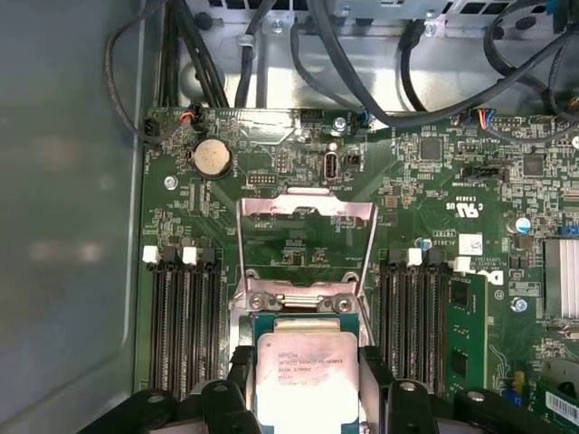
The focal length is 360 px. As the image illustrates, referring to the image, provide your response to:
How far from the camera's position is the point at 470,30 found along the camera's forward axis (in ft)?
0.73

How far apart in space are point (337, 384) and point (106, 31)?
19.0 centimetres

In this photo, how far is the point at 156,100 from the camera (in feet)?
0.71

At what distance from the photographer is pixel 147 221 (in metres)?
0.20

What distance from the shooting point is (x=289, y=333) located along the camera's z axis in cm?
15.4

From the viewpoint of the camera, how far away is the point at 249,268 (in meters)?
0.20

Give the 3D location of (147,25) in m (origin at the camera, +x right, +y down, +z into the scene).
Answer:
(-0.079, -0.111, 0.203)

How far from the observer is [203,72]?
0.21m

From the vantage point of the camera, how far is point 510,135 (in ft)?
0.66

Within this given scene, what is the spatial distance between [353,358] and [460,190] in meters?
0.11

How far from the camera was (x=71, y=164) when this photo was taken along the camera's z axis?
0.14 m

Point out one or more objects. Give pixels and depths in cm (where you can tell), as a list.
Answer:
- motherboard (407, 208): 20.0 cm
- cpu cover (307, 206)

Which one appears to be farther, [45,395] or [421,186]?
[421,186]

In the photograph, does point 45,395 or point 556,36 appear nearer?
point 45,395

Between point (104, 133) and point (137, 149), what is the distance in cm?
3.2

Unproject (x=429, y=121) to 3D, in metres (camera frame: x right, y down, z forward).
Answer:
(0.077, -0.054, 0.195)

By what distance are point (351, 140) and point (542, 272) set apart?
0.13 metres

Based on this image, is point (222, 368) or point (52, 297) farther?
point (222, 368)
